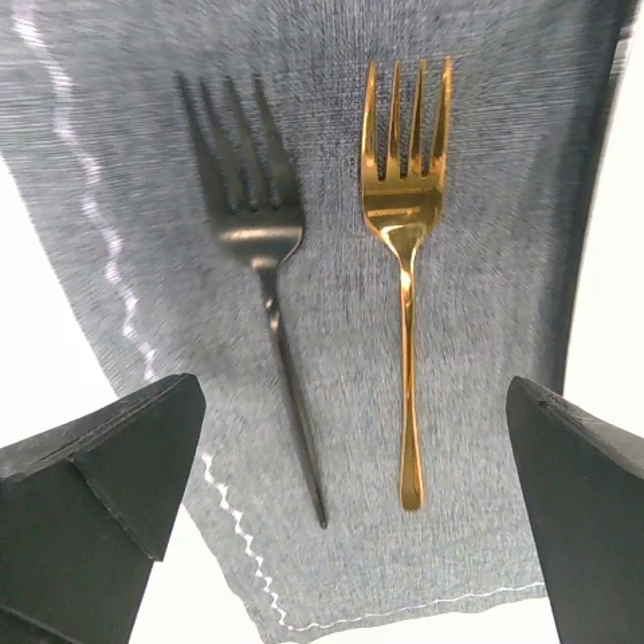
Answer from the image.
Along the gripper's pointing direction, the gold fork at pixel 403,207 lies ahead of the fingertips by 0.04 metres.
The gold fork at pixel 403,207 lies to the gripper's right.
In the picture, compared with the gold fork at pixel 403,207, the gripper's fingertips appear lower.
